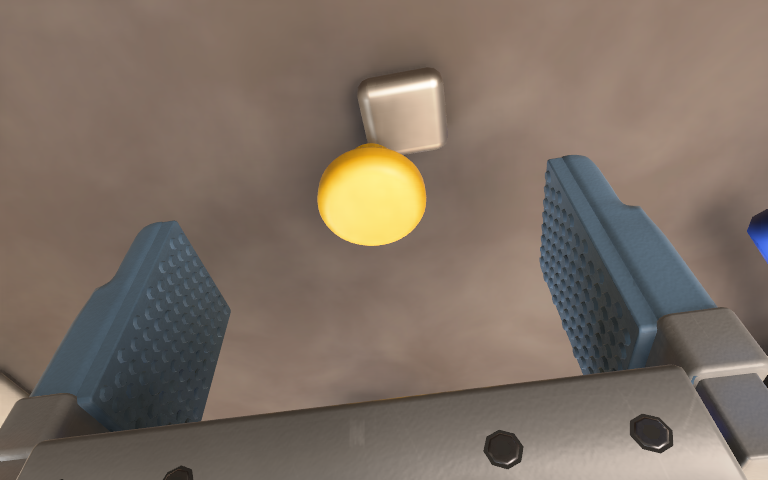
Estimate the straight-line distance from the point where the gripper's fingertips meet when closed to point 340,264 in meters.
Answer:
0.068

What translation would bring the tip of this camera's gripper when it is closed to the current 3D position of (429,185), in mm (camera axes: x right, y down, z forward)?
(21, -21, 41)

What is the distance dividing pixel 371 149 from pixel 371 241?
2.9cm

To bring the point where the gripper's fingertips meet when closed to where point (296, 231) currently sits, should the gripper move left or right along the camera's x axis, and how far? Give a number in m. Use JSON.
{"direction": "left", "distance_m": 0.030}

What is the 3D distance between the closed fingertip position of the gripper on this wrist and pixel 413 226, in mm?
17

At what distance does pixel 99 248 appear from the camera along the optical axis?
187 mm

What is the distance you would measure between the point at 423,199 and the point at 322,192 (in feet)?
0.095

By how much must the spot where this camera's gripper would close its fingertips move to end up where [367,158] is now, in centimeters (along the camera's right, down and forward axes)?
(0.0, -2.3, -0.4)

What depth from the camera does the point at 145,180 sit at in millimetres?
167

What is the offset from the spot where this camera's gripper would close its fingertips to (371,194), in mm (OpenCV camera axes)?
(1, -14, 1)

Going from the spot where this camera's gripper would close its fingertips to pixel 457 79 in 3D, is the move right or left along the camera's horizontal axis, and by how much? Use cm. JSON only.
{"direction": "right", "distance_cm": 2.7}

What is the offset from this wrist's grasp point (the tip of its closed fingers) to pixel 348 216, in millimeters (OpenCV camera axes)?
(-6, -8, 6)

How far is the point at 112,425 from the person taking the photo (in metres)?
0.090

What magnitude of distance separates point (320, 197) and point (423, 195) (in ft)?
0.097

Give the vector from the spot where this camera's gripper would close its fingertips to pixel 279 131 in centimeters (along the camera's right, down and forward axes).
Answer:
(-3.0, -3.7, 2.4)

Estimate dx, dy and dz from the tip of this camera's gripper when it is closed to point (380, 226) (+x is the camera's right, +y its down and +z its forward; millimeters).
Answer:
(3, -5, 9)

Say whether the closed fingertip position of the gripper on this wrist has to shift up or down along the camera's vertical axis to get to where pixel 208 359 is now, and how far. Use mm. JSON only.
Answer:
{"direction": "down", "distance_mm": 32}

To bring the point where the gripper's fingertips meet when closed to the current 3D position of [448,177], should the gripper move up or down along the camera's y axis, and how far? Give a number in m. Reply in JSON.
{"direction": "up", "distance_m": 0.024}

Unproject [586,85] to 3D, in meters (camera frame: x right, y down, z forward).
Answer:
(0.064, -0.049, 0.148)

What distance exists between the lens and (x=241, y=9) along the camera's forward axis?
0.131 m
